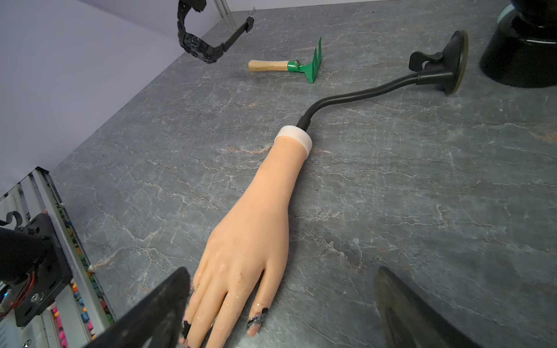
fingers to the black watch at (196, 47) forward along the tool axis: 0.275 m.
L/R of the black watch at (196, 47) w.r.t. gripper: Left.
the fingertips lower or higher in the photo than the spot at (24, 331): Higher.
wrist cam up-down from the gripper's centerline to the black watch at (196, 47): Up 0.111 m.
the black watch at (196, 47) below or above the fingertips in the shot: Above.
